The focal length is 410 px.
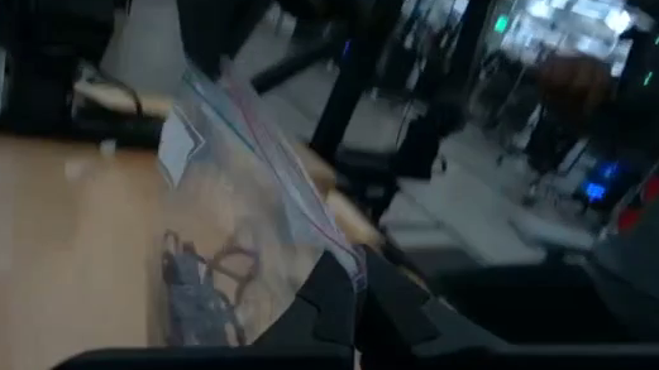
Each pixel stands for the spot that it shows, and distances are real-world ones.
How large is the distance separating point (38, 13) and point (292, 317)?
1.311ft

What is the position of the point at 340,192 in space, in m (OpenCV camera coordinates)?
(0.016, 0.011, 0.592)

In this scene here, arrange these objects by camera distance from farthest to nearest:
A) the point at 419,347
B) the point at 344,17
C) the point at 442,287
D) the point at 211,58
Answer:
the point at 442,287
the point at 344,17
the point at 211,58
the point at 419,347

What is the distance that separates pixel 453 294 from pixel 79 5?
0.472 meters

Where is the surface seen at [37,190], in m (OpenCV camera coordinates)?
(-0.247, 0.004, 0.335)

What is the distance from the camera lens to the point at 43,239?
0.956 feet

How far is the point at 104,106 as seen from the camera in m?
0.468

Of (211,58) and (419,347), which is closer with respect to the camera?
(419,347)

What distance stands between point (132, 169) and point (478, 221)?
9.095 feet

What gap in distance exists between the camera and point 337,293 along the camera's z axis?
0.250 feet

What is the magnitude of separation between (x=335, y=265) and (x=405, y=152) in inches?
27.15

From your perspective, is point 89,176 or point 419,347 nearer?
point 419,347

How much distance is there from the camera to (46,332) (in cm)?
23.0

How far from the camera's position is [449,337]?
61 mm

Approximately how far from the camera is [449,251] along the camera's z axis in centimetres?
223.8

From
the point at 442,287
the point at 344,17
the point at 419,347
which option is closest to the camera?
the point at 419,347

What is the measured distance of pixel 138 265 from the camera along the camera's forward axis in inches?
12.11

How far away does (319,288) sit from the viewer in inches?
3.09

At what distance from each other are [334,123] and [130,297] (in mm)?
393

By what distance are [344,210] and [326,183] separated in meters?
0.064

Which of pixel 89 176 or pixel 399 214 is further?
pixel 399 214

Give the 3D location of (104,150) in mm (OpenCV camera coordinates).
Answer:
(-239, -36, 427)

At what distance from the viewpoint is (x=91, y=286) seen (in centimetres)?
27.3
